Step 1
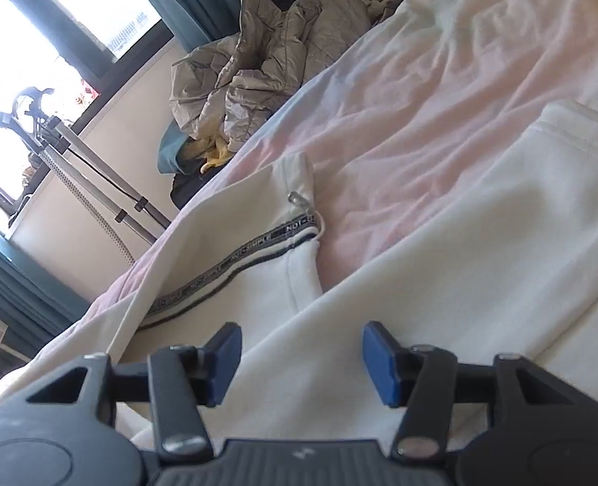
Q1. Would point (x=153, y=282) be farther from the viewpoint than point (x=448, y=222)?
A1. yes

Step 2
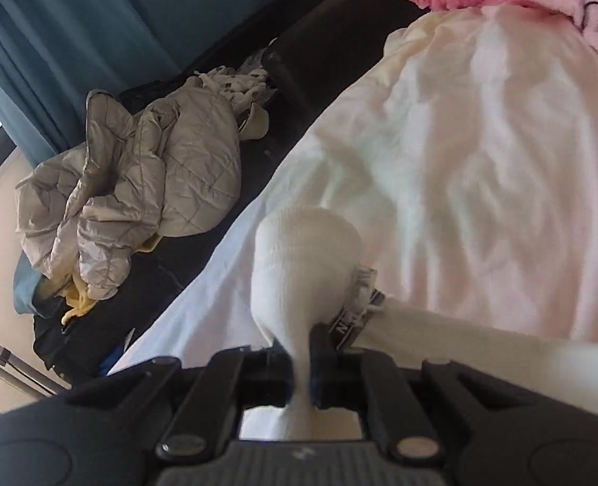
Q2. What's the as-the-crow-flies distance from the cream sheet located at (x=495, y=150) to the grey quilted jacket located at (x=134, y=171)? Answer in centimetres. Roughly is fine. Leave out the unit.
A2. 76

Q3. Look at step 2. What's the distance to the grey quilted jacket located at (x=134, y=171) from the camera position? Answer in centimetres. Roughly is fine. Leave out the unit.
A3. 82

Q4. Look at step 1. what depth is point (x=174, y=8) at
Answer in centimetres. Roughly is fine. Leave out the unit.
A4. 117

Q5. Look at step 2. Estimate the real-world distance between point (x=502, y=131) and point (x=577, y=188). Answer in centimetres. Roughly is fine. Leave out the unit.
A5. 8

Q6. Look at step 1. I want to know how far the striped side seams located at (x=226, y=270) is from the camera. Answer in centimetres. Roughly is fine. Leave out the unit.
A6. 30

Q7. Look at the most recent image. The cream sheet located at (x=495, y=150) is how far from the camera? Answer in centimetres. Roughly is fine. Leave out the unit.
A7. 25

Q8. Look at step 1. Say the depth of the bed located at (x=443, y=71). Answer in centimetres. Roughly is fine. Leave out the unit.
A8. 31

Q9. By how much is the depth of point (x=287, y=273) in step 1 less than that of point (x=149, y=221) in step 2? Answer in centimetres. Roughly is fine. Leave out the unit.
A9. 56

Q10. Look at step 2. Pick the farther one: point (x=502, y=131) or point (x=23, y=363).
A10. point (x=23, y=363)

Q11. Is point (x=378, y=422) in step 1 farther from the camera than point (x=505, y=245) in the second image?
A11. no

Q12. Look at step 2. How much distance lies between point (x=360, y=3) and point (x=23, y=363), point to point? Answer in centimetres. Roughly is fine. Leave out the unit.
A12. 127

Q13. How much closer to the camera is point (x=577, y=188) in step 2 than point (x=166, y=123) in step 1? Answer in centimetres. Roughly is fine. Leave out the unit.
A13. 126

